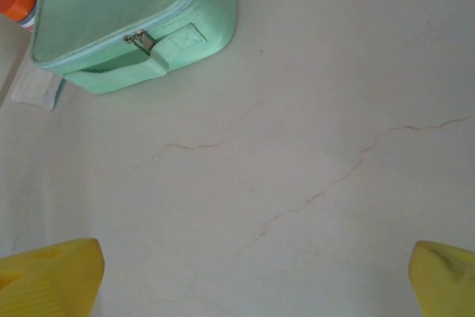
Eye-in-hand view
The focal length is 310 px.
Checking alignment with the mint-green zip case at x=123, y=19: does the arm go left or right? Answer: left
How far should the end effector advance along its axis to be level with the mint-green zip case (inches)? Answer: 11.0 inches
Up or down from the gripper's aim in the wrist cam: how far to the mint-green zip case (inches)? Answer: up 1.7 inches
